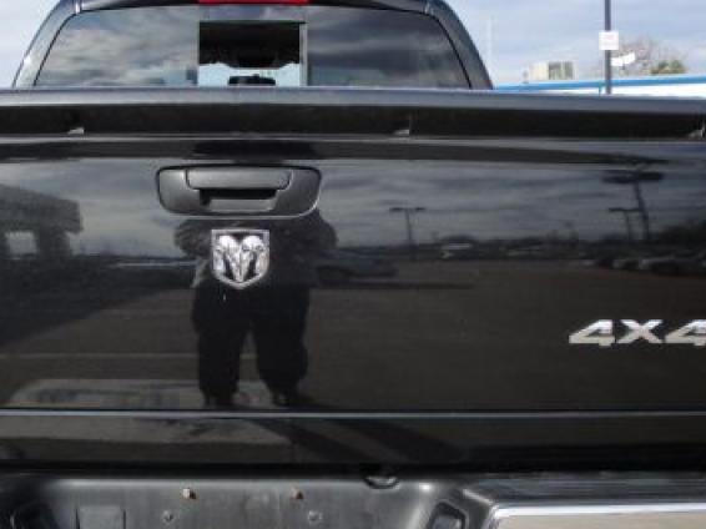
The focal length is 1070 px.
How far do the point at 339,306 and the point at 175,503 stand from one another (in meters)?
0.62

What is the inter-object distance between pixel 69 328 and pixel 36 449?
1.02 ft

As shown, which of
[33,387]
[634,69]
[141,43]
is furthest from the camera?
[634,69]

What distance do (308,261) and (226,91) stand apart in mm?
429

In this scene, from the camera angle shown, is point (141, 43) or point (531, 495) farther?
point (141, 43)

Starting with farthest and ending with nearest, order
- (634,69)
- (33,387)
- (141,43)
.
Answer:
(634,69), (141,43), (33,387)

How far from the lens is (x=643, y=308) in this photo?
2509mm

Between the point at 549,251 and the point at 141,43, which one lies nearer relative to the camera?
the point at 549,251

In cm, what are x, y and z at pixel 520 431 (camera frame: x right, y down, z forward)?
(39, 39, 253)

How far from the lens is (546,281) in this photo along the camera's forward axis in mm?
2477

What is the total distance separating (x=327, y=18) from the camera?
4531 millimetres

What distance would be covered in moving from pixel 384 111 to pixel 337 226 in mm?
279

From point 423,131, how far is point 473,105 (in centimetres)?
12

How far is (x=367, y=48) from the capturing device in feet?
15.2

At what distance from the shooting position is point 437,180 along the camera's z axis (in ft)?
8.09

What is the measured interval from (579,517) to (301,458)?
2.10 ft

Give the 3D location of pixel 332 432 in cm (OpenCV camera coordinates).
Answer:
(-5, 39, 249)

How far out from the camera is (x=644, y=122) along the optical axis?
8.26ft

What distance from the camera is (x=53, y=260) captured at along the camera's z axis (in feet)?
7.77

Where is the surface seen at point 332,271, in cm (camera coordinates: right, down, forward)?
(-5, 2, 242)

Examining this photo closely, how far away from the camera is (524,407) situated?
8.26 ft

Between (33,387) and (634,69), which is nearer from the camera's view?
(33,387)

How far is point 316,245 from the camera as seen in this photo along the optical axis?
2.42 meters
